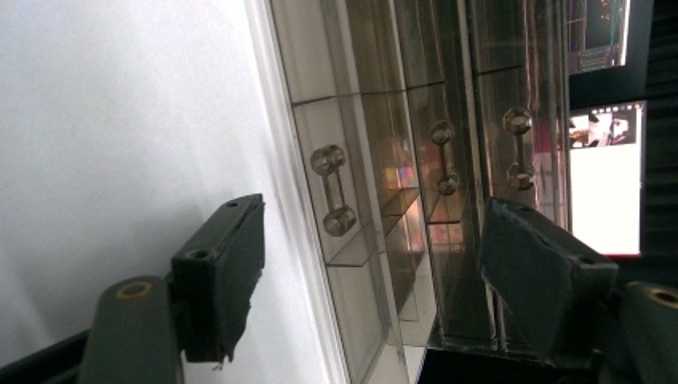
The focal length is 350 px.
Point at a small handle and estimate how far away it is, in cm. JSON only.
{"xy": [328, 159], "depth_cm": 13.2}
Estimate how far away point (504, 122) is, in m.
0.156
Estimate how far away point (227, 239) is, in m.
0.068
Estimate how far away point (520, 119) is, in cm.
14.9
